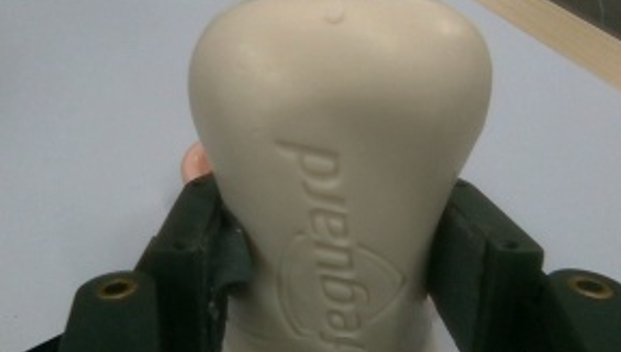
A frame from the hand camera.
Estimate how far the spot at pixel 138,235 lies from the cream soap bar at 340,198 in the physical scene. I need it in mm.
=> 177mm.
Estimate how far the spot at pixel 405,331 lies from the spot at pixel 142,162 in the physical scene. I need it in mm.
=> 205mm.
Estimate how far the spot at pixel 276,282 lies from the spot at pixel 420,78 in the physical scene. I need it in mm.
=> 43mm.
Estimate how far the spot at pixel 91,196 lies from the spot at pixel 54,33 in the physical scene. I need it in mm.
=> 153mm.
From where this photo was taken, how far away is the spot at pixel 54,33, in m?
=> 0.320m.
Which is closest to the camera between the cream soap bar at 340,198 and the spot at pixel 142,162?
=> The cream soap bar at 340,198.
